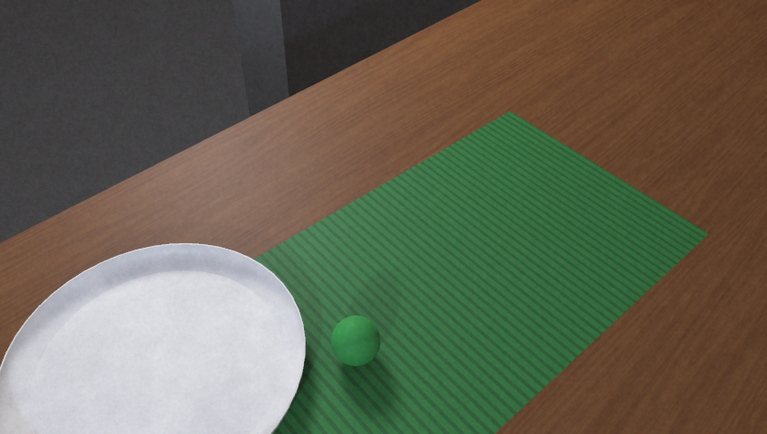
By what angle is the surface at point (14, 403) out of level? 29 deg
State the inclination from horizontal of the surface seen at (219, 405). 0 deg
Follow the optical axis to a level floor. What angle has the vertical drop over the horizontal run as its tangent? 46 deg
